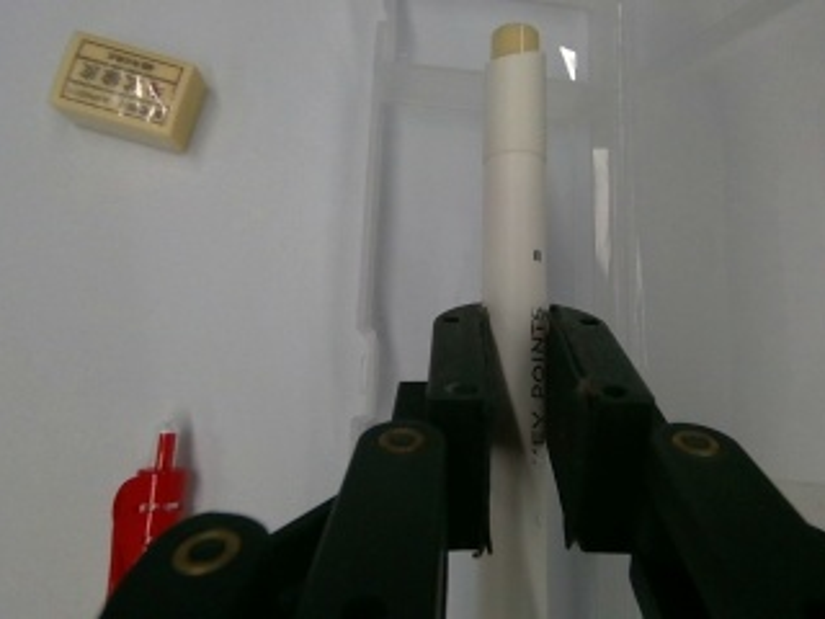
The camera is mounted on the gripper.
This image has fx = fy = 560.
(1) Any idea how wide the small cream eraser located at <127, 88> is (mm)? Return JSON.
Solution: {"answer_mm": 24}
